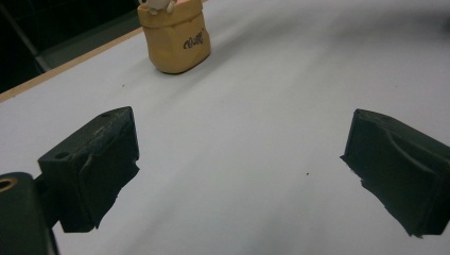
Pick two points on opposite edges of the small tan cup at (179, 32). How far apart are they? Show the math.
True span ≈ 7.4 cm
Edges: (147, 39), (205, 27)
Span in pixels = √((205 - 147)² + (39 - 27)²) = 59 px
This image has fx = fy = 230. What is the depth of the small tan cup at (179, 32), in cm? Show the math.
Distance from the camera = focal length × true span / span in pixels = 230 × 7.4 / 59 = 28.8 cm
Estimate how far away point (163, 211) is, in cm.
15.8
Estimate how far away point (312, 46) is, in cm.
29.8
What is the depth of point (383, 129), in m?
0.073
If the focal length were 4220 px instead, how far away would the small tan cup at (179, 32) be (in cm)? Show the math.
Distance from the camera = focal length × true span / span in pixels = 4220 × 7.4 / 59 = 529.3 cm
